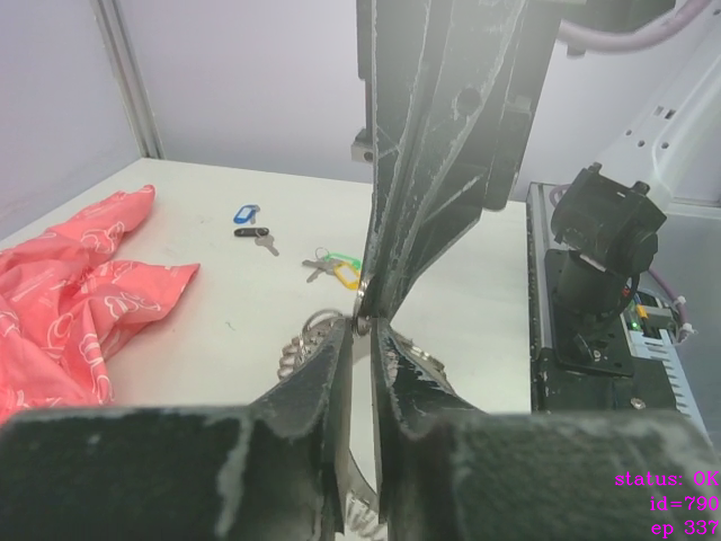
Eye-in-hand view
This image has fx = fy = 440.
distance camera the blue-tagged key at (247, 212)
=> 654 mm.
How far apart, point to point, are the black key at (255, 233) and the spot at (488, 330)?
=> 337 mm.
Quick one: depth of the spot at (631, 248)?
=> 383 mm.
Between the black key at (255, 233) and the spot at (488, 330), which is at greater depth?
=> The black key at (255, 233).
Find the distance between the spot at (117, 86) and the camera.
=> 777 mm.
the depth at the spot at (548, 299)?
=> 490 mm.
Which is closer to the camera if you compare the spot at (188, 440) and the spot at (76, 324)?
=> The spot at (188, 440).
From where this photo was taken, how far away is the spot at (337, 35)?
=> 669 mm.
